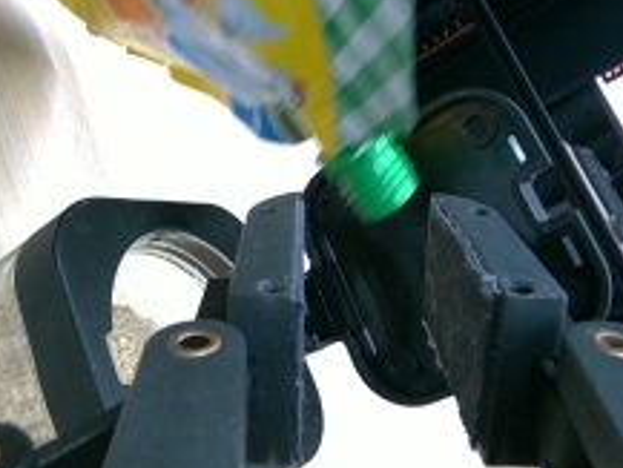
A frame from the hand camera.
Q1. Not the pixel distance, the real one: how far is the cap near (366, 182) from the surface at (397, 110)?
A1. 2.4 centimetres

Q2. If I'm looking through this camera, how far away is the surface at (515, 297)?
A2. 7.4 centimetres

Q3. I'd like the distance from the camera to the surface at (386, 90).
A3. 13.1 centimetres

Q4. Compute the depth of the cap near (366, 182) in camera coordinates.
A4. 15.3 centimetres

